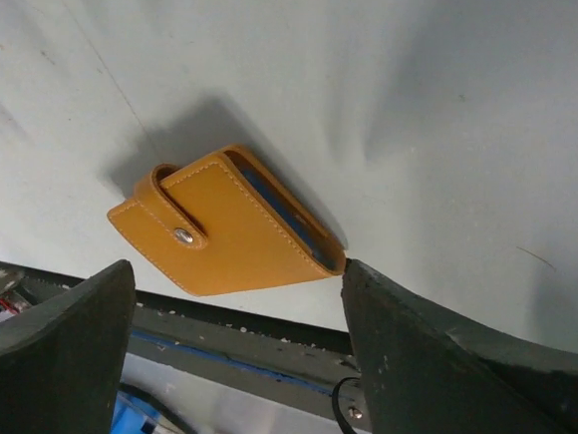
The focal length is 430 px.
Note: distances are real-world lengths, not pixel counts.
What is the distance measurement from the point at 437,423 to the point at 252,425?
0.46m

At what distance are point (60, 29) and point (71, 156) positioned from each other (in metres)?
0.08

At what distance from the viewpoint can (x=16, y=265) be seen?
0.42m

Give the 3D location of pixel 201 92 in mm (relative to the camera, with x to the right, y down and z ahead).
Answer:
(-32, -45, 154)

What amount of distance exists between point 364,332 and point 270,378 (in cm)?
23.8

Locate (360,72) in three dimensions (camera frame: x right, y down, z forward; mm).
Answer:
(20, -42, 127)

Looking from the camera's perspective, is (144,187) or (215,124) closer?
(215,124)

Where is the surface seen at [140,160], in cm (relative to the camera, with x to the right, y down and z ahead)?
(-7.1, -2.7, 19.8)

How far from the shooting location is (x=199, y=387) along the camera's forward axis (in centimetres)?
45.5

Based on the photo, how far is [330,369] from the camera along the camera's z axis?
285 millimetres

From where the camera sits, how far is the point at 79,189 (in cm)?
24.1

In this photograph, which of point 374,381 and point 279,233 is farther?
point 279,233

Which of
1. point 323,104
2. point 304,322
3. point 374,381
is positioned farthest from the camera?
point 304,322

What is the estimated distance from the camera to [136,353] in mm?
447

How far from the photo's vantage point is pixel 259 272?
20.0 centimetres

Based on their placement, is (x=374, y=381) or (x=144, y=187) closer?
(x=374, y=381)

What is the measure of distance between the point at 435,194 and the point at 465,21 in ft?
0.19

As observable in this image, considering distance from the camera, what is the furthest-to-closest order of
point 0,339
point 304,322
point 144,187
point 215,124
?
point 304,322 → point 144,187 → point 215,124 → point 0,339

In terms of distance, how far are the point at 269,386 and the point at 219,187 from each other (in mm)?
242

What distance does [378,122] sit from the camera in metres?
0.14

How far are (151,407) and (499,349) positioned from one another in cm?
62.0

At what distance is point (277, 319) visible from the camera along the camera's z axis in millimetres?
272

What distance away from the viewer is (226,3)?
0.410 feet
